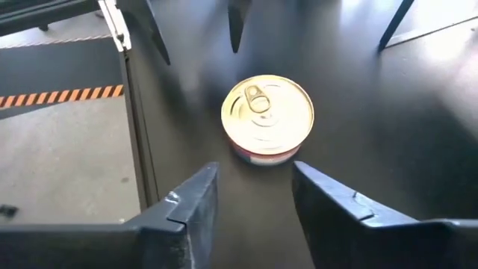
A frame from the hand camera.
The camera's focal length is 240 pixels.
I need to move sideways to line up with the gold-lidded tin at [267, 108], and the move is 1.7 centimeters to the right.
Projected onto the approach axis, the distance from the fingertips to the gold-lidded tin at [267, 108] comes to 13.2 centimeters.
